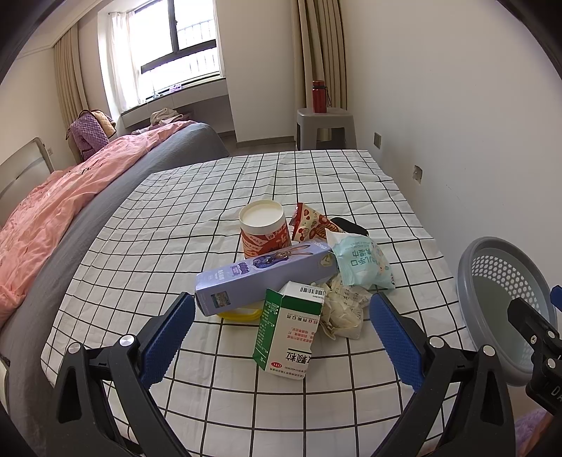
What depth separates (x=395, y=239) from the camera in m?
0.300

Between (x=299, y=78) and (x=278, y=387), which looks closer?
(x=278, y=387)

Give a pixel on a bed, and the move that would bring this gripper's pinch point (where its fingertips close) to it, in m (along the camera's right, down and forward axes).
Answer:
(147, 165), offset (-0.489, -0.308, 0.509)

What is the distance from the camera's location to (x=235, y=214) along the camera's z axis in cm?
38.3

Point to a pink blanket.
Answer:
(53, 211)

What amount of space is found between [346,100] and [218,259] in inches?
73.82

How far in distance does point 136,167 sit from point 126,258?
0.473 m

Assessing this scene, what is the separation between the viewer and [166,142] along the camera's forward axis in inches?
31.92

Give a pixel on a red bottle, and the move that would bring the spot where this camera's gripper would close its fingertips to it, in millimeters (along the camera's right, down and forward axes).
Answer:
(319,96), offset (193, -784, 805)

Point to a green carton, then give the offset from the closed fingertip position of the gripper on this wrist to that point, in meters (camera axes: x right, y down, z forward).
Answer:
(290, 330), offset (0.008, 0.043, 0.045)

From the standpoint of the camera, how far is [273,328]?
0.587 ft

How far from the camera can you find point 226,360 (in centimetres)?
19.8

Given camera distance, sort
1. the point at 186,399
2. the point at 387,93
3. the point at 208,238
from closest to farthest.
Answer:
the point at 186,399 → the point at 208,238 → the point at 387,93

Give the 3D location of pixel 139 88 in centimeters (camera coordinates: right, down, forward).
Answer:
(-187.6, -198.8, 183.4)

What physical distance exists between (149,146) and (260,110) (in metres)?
1.338

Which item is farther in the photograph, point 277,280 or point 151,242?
point 151,242

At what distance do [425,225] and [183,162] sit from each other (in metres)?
1.060

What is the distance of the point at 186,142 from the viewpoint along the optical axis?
0.863 m

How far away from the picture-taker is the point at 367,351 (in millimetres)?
191

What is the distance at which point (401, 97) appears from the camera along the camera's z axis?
0.762 metres

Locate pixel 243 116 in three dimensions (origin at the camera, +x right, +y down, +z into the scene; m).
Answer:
(-0.363, -1.178, 1.791)

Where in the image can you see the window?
(182, 39)

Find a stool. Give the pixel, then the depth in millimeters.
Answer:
(325, 123), 951 millimeters
